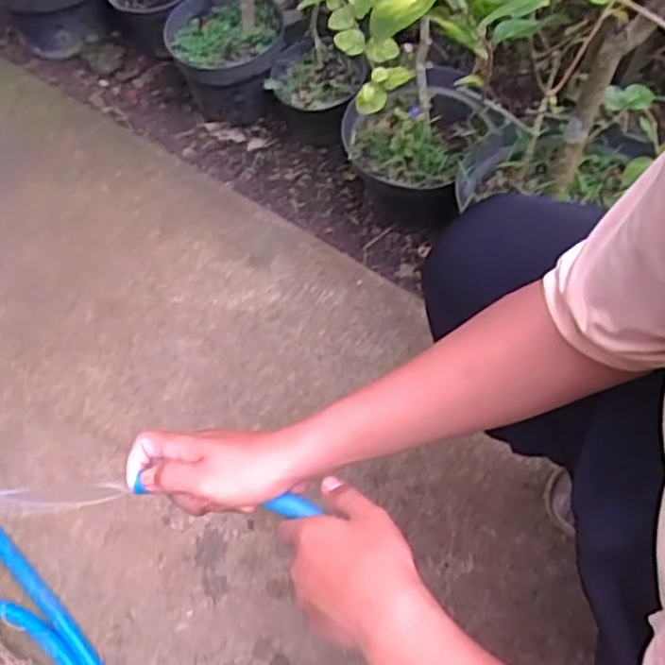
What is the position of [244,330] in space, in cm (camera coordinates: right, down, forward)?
(-11.9, -0.3, 94.6)

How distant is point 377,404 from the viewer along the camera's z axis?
19.92 inches

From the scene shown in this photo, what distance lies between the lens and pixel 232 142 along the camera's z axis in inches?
47.49

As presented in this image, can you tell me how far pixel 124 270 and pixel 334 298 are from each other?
0.296 m

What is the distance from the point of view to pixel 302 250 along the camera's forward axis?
1026 millimetres

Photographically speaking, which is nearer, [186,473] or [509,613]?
[186,473]

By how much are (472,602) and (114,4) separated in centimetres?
113.9

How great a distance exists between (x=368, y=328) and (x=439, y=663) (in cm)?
59.0

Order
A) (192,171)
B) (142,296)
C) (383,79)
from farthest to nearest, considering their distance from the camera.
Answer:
1. (192,171)
2. (142,296)
3. (383,79)

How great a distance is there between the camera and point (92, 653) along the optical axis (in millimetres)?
753

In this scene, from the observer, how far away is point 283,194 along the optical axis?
115.0 cm

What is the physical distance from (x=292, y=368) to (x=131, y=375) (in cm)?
21.0

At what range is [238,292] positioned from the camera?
976 mm

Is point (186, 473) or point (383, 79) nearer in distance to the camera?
point (186, 473)

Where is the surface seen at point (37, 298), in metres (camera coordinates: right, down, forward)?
(-0.408, -0.048, 0.972)

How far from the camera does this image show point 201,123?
1221 millimetres

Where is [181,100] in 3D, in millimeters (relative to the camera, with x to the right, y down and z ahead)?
(-269, -414, 1252)

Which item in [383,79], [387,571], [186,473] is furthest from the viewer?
[383,79]

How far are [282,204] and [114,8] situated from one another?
49.4 centimetres

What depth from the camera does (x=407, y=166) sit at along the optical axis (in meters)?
1.012

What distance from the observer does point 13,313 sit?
96.4 centimetres

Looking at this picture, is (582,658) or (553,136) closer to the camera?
(582,658)

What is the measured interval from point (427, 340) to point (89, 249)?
19.39 inches
